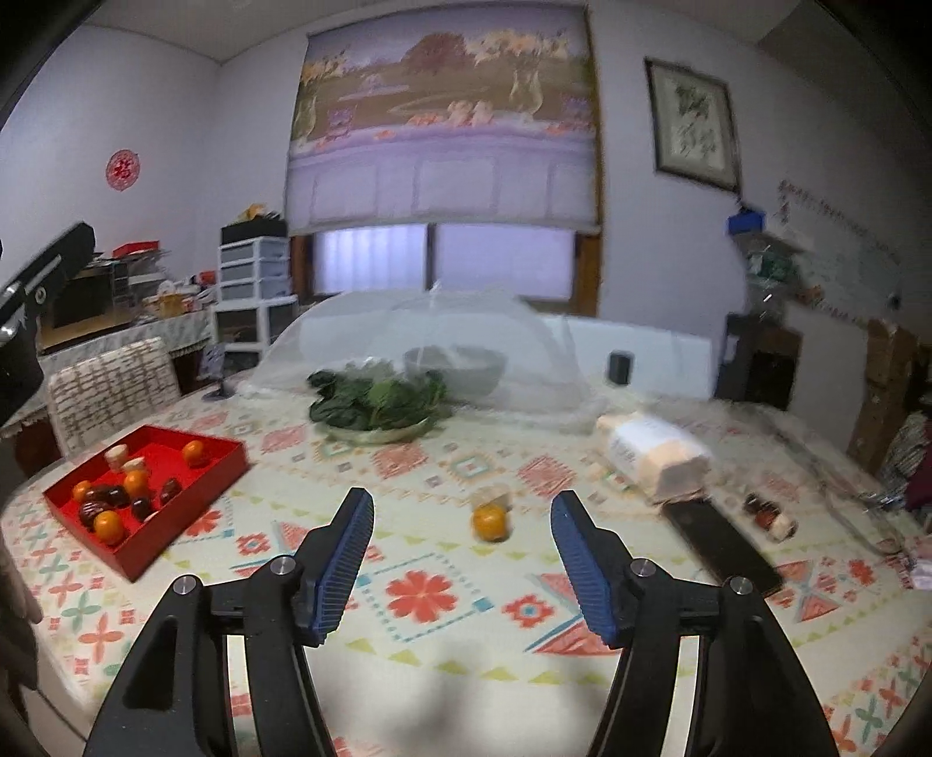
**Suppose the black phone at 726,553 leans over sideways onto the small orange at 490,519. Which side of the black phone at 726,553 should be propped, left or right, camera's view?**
left

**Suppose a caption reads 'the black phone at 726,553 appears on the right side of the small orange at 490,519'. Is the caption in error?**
no

